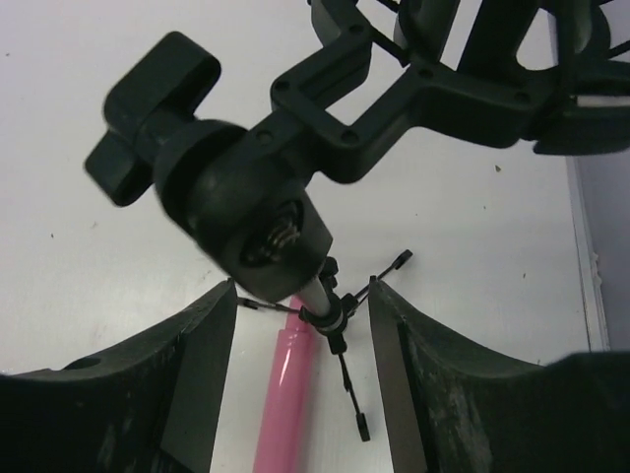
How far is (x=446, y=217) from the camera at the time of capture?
0.367m

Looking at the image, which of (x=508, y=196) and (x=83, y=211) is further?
(x=83, y=211)

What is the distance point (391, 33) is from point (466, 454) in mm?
459

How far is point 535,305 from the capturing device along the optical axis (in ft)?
1.106

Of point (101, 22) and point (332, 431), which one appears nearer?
point (332, 431)

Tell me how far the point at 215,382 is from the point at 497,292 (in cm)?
29.7

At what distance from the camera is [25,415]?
0.046 metres

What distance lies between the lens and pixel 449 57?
1.362ft

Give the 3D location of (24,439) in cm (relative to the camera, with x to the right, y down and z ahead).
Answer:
(-3.5, 2.4, 4.6)

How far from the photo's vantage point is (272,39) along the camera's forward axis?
0.446 metres

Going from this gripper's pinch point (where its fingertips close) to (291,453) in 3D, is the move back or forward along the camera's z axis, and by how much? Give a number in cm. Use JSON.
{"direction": "forward", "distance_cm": 15.1}

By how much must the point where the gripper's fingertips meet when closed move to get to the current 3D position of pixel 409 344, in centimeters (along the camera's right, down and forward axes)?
(2.7, 0.4, -6.1)

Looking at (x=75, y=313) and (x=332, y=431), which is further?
(x=75, y=313)

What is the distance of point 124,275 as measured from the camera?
384 millimetres

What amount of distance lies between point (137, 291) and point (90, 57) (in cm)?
30.4

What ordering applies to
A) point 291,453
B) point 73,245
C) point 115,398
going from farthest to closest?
point 73,245 > point 291,453 > point 115,398

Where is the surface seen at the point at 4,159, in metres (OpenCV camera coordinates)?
(-0.359, -0.091, 0.438)

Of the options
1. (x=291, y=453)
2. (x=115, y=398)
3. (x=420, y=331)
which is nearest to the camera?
(x=115, y=398)

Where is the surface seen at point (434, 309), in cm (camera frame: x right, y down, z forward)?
(10.5, 6.4, 34.5)

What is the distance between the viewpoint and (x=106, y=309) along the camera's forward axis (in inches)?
14.81

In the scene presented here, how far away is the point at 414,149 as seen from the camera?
390mm

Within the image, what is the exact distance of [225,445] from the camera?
33.1 centimetres

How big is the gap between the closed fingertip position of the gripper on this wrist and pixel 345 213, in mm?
236

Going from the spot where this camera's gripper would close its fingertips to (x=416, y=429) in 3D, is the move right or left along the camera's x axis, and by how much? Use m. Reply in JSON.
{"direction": "right", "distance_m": 0.027}

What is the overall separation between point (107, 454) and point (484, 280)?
1.118 feet

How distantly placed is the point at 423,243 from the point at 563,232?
0.128 meters
